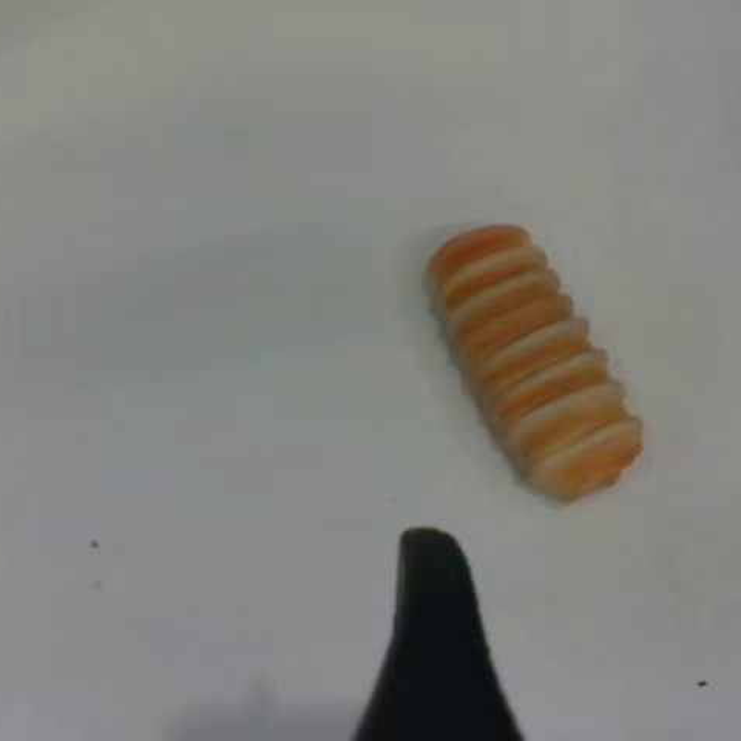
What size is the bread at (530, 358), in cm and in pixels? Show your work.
Actual size ≈ 14.6 cm
Edges: (462, 235), (601, 486)
Apparent size = sqrt((601 - 462)^2 + (486 - 235)^2) = 287 px
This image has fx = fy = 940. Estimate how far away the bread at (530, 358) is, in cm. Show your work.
Distance from the camera = focal length * actual size / apparent size = 940 * 14.6 / 287 = 47.8 cm
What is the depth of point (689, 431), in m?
0.49
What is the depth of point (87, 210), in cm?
55.1
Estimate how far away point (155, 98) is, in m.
0.57
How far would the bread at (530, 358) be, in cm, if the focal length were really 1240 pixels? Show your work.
Distance from the camera = focal length * actual size / apparent size = 1240 * 14.6 / 287 = 63.1 cm
